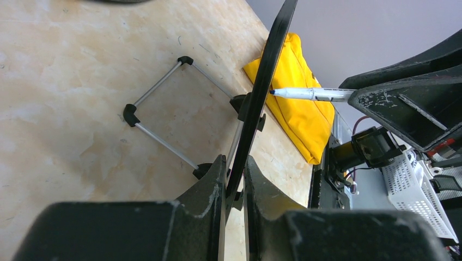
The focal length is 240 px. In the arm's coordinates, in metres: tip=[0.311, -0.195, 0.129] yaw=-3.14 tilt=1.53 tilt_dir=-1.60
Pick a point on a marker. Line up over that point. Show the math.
Marker: at (323, 94)
Spot straight below the gripper: (154, 210)
Gap right in the picture ≈ 0.045 m
Gap up in the picture ≈ 0.051 m
Picture right, in the arm's axes = (cos(yaw), sin(yaw)) = (cos(-3.14), sin(-3.14)) = (-1.000, -0.002)
Picture up, in the arm's axes = (-sin(yaw), cos(yaw)) = (0.002, -1.000)
Move = gap right × picture right + gap up × picture up = 0.045 × (-1.000, -0.002) + 0.051 × (0.002, -1.000) = (-0.045, -0.051) m
Goal = tip + move = (0.311, -0.195) + (-0.045, -0.051) = (0.266, -0.246) m
Distance to move = √((-0.045)² + (-0.051)²) = 0.068 m
Lined up before moving (within 0.02 m)? 0.068 ≥ 0.02, so no
